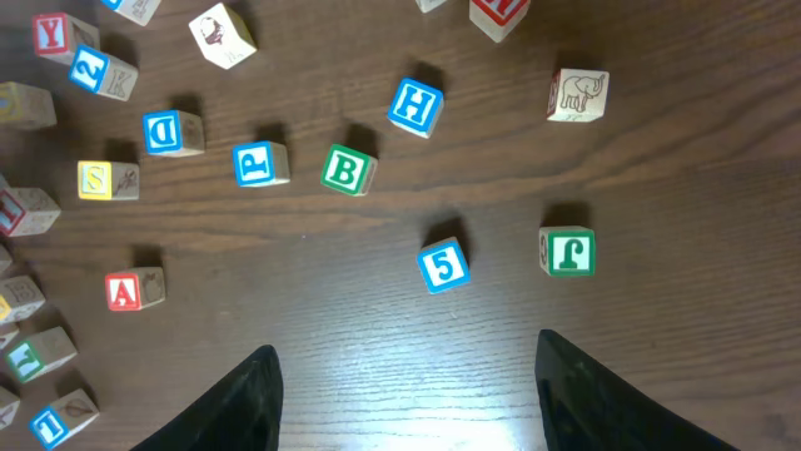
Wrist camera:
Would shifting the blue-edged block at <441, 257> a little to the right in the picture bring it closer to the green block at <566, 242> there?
yes
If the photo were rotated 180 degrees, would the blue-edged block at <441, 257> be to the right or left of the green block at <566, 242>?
right
